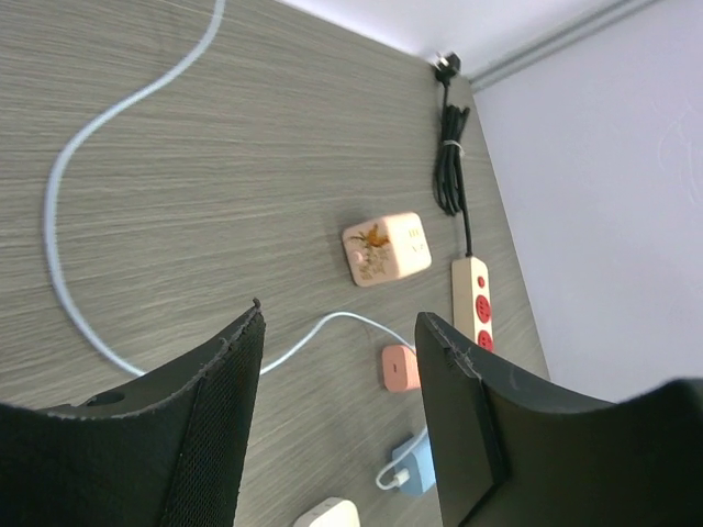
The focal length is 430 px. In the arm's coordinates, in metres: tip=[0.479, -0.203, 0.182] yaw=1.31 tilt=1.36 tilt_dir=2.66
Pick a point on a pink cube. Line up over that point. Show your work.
Pink cube: pixel (400, 368)
Going straight down, the gripper lands at: (145, 369)
Offset right in the picture ≈ 0.226 m
Offset up in the picture ≈ 0.024 m
Picture right, in the arm's axes = (cos(yaw), sin(yaw)) = (cos(1.31), sin(1.31)) = (0.258, 0.966)
Picture up, in the arm's axes = (-sin(yaw), cos(yaw)) = (-0.966, 0.258)
Move = offset right × picture right + offset up × picture up = 0.226 × (0.258, 0.966) + 0.024 × (-0.966, 0.258) = (0.035, 0.225) m
New position = tip + move = (0.479, -0.203) + (0.035, 0.225) = (0.514, 0.022) m
Distance to move = √(0.035² + 0.225²) = 0.228 m
Already lined up (within 0.02 m)? 0.228 ≥ 0.02, so no
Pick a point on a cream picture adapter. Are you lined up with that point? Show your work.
Cream picture adapter: pixel (386, 248)
Going straight down, the gripper lands at: (145, 369)
Offset right in the picture ≈ 0.168 m
Offset up in the picture ≈ 0.117 m
Picture right, in the arm's axes = (cos(yaw), sin(yaw)) = (cos(1.31), sin(1.31)) = (0.258, 0.966)
Picture up, in the arm's axes = (-sin(yaw), cos(yaw)) = (-0.966, 0.258)
Move = offset right × picture right + offset up × picture up = 0.168 × (0.258, 0.966) + 0.117 × (-0.966, 0.258) = (-0.070, 0.192) m
New position = tip + move = (0.479, -0.203) + (-0.070, 0.192) = (0.409, -0.011) m
Distance to move = √((-0.070)² + 0.192²) = 0.204 m
Lined up (within 0.02 m)? 0.204 ≥ 0.02, so no
